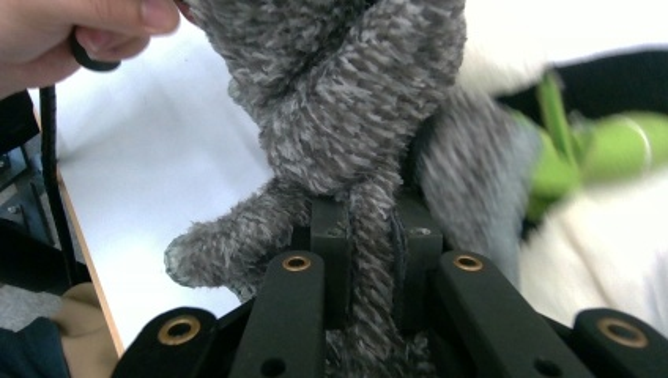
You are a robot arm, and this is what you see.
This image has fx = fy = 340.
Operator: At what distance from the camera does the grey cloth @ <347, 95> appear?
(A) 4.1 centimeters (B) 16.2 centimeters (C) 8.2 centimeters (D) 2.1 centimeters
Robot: (C) 8.2 centimeters
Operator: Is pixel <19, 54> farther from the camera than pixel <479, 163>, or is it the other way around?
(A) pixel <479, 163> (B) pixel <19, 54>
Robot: (B) pixel <19, 54>
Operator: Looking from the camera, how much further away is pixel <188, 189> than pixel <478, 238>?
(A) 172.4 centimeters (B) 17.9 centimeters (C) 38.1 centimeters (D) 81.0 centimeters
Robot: (B) 17.9 centimeters
